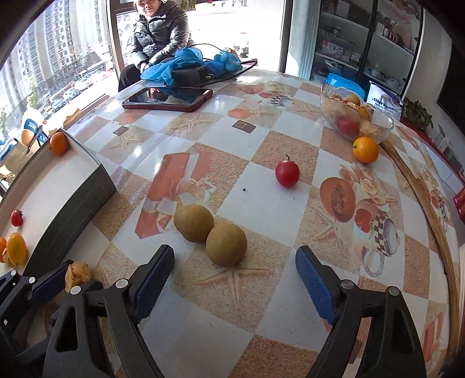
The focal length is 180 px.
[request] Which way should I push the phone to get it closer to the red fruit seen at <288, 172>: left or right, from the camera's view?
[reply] right
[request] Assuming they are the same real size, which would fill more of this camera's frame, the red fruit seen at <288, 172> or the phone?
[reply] the red fruit
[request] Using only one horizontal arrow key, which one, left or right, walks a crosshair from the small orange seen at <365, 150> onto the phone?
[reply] left
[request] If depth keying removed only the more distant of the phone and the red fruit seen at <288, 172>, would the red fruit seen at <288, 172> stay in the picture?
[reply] yes
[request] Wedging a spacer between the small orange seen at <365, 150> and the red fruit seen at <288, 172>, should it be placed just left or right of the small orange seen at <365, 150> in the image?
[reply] left
